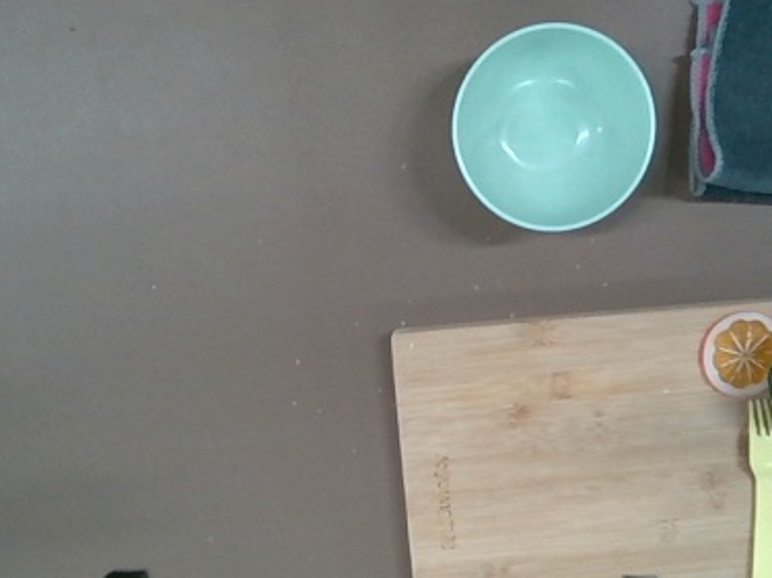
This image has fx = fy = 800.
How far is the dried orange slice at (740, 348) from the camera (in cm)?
52.7
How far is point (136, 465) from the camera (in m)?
0.548
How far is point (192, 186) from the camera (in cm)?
51.7
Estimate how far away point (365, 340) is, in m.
0.538
